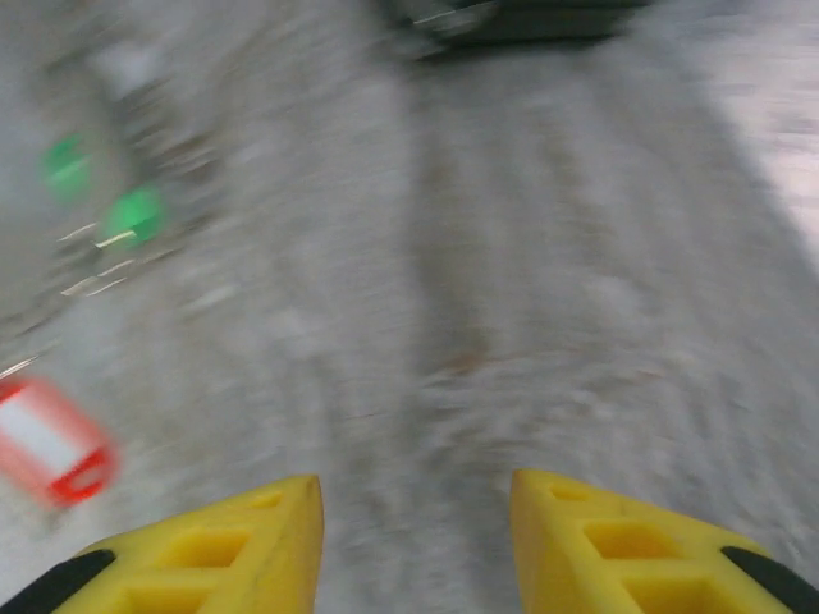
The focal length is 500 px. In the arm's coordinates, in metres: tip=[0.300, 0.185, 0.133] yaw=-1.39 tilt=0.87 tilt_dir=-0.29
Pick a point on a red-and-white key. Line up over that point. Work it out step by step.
Red-and-white key: pixel (46, 440)
Where the gripper would land: (271, 484)
Offset right in the picture ~ -0.076 m
Offset up in the picture ~ 0.016 m
Picture right, in the arm's axes = (cos(yaw), sin(yaw)) = (cos(-1.39), sin(-1.39)) = (0.180, -0.984)
Picture up, in the arm's axes = (-sin(yaw), cos(yaw)) = (0.984, 0.180)
Move = offset right * picture right + offset up * picture up = -0.076 * (0.180, -0.984) + 0.016 * (0.984, 0.180) = (0.002, 0.078) m
Goal = tip + move = (0.300, 0.185) + (0.002, 0.078) = (0.302, 0.263) m
Distance to move = sqrt(0.002**2 + 0.078**2) = 0.078 m
Lined up before moving (within 0.02 m)? 0.078 >= 0.02, so no
